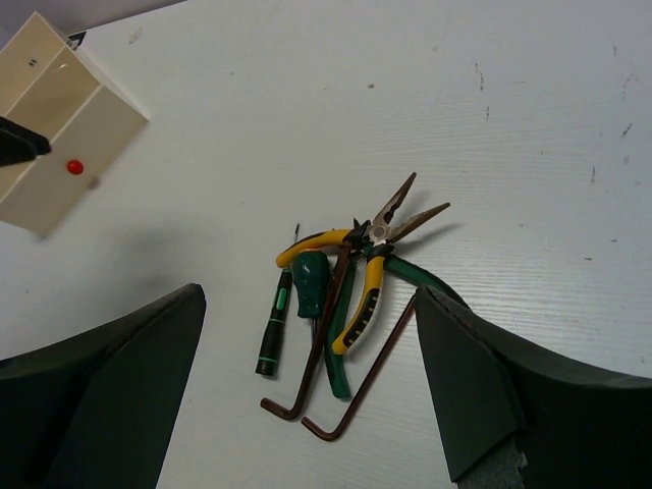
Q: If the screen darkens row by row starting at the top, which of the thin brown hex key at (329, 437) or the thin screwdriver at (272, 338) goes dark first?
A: the thin screwdriver
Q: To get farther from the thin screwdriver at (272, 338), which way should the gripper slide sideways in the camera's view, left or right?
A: right
